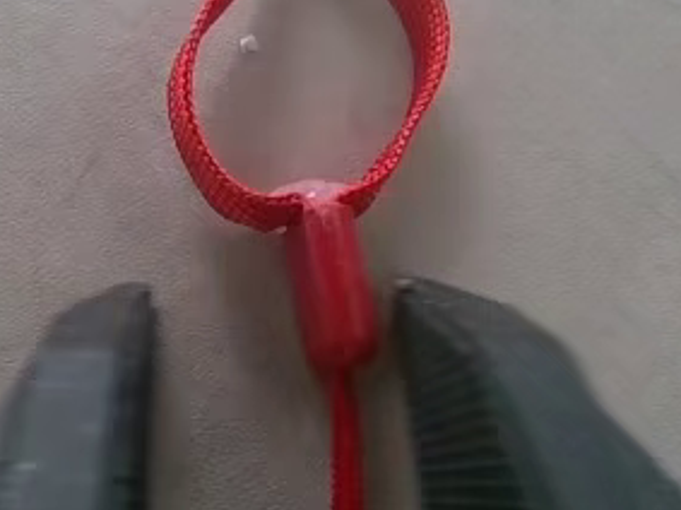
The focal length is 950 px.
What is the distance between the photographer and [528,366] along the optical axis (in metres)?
0.080

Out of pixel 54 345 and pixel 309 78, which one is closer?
pixel 54 345

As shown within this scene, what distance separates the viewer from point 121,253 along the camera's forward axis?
104mm

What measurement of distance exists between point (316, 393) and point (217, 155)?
0.029 meters

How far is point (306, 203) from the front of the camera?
9.9 centimetres

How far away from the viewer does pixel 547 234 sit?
116mm

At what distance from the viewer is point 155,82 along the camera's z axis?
110 mm

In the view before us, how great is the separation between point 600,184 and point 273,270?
41 millimetres

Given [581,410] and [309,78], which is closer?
[581,410]

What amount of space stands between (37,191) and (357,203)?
3.6cm

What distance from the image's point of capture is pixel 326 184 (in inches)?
3.98

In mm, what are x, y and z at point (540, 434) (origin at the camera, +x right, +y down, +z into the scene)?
(14, 13, 73)

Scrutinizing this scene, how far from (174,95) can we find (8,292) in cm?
2.8

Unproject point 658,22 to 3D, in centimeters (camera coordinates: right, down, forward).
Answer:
(3.9, -2.9, 12.7)

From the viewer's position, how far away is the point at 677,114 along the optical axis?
12.4 cm

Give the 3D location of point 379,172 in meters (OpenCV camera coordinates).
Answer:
(0.004, -0.009, 0.104)

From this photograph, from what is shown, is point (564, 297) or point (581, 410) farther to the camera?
point (564, 297)

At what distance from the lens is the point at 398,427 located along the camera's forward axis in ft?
0.343

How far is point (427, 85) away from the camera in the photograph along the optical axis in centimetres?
10.9

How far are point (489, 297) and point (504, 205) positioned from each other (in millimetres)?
12

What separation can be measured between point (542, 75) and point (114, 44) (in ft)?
0.172
